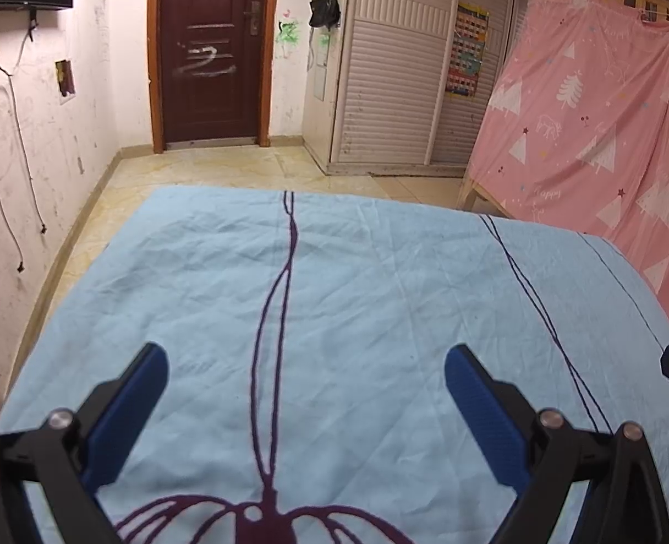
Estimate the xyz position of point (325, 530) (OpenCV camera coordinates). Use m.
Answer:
(-0.001, 0.107, 0.110)

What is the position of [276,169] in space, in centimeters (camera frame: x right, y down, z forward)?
(-38.1, -68.1, 216.9)

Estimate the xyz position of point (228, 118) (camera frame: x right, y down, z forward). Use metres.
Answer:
(-0.791, -1.170, 2.303)

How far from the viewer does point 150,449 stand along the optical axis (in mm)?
121

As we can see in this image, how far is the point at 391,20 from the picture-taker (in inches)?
63.05

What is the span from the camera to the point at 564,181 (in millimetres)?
1271

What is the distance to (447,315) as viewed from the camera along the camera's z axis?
0.221 metres

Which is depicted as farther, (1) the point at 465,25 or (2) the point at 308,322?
(1) the point at 465,25

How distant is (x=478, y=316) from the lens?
8.81 inches

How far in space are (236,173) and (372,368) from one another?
2103mm

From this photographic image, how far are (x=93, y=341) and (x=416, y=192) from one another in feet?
7.204

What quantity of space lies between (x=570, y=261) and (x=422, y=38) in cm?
205.2

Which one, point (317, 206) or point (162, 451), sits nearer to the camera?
point (162, 451)

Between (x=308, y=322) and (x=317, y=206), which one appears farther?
(x=317, y=206)

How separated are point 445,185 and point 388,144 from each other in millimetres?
526

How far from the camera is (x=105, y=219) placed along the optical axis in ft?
4.931

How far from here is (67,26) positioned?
91.4 centimetres

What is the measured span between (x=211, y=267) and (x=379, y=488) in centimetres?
17.3

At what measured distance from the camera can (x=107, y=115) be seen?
5.772 feet

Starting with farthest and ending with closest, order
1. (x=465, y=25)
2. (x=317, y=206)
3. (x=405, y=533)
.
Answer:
(x=465, y=25) → (x=317, y=206) → (x=405, y=533)

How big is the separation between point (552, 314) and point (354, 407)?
18.8cm

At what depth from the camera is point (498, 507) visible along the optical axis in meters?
0.119

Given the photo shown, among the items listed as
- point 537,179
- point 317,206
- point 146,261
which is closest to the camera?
point 146,261
